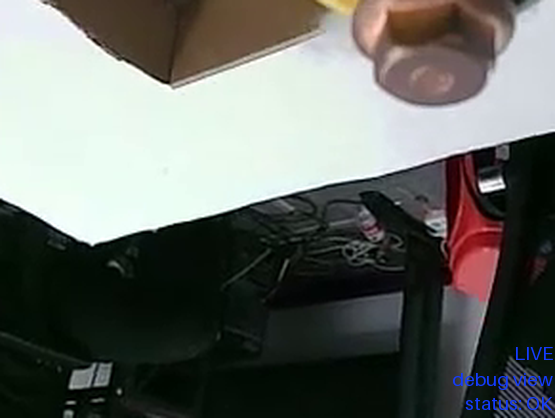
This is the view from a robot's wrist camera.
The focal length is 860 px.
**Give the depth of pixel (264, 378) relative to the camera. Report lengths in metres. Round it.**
2.7 metres

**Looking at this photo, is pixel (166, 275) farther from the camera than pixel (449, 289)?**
No

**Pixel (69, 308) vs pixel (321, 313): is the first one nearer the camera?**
Yes

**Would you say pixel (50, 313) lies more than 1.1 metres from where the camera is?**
Yes

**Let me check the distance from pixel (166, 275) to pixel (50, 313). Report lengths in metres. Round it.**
0.3 metres

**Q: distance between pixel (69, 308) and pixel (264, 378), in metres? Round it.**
1.0 metres

